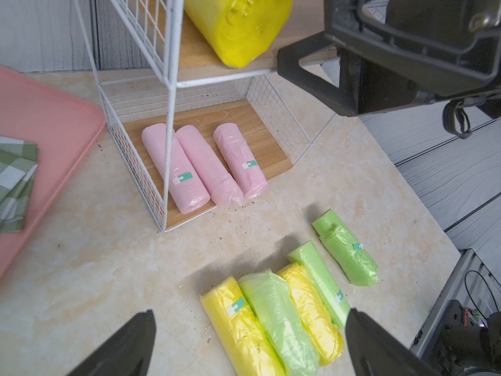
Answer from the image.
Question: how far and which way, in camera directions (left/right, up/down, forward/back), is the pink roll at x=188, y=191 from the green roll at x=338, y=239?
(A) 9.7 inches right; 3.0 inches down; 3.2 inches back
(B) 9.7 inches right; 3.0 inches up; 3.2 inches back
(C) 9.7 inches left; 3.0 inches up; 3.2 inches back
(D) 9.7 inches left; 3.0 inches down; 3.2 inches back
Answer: (C)

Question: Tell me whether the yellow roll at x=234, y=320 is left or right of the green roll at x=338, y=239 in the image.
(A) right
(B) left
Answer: (B)

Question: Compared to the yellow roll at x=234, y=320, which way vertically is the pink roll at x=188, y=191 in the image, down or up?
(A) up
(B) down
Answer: (A)

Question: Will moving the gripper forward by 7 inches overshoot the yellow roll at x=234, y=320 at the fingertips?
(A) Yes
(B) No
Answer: (A)

